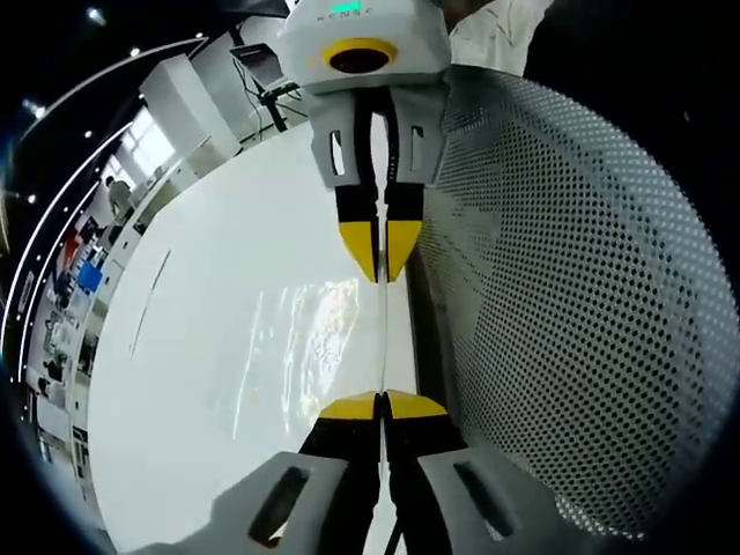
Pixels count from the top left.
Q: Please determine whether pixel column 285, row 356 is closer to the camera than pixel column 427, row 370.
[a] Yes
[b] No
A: b
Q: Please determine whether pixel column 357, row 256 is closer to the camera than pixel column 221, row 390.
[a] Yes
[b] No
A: a
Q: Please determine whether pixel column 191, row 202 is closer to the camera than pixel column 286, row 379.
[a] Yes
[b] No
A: b
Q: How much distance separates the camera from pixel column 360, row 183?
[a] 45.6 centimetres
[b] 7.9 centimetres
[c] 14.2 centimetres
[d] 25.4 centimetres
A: c
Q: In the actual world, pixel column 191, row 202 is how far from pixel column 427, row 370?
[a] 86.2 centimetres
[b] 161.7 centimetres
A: a
